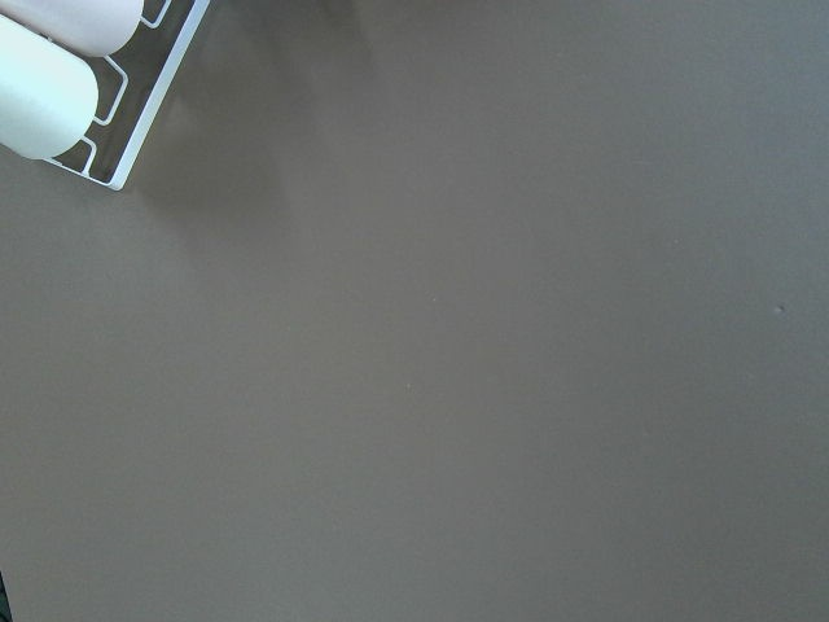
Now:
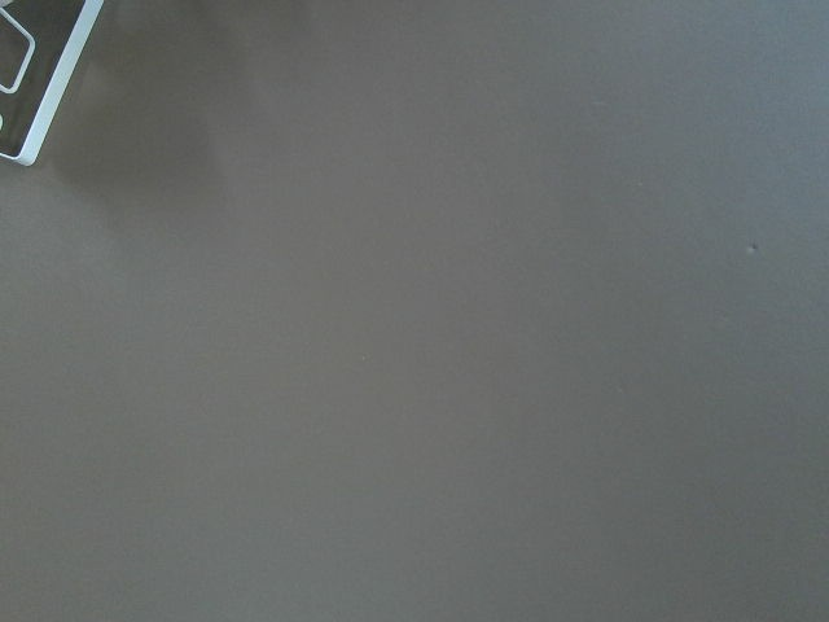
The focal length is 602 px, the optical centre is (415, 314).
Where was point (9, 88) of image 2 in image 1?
[103, 120]
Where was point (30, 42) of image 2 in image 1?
[123, 77]
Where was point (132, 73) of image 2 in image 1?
[213, 110]
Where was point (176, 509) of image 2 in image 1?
[234, 510]
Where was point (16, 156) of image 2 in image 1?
[107, 182]
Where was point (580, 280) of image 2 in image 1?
[614, 328]
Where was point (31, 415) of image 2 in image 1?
[110, 415]
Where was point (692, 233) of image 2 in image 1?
[722, 291]
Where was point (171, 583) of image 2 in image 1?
[226, 575]
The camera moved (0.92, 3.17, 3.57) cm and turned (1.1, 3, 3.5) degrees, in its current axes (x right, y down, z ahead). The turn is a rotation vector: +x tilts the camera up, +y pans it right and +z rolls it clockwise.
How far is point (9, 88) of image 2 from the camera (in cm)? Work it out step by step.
Same point in image 1: (103, 120)
Lens distortion: small
Corrected for the turn = (103, 120) rotated by (-1.1, -3, -3.5) degrees = (52, 148)
Parallax in y = 148 - 88 = 60 px
Pixels from centre = 148 - 314 = -166 px
Depth = (focal length * move down - pixels from centre * move ahead) / parallax = (602 * 3.17 - (-166) * 3.57) / 60 = (1908.34 - (-592.62)) / 60 = 2500.96 / 60 = 41.7 cm
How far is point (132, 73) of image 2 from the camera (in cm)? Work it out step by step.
Same point in image 1: (213, 110)
Lens distortion: small
Corrected for the turn = (213, 110) rotated by (-1.1, -3, -3.5) degrees = (167, 133)
Parallax in y = 133 - 73 = 60 px
Pixels from centre = 133 - 314 = -181 px
Depth = (focal length * move down - pixels from centre * move ahead) / parallax = (602 * 3.17 - (-181) * 3.57) / 60 = (1908.34 - (-646.17)) / 60 = 2554.51 / 60 = 42.6 cm
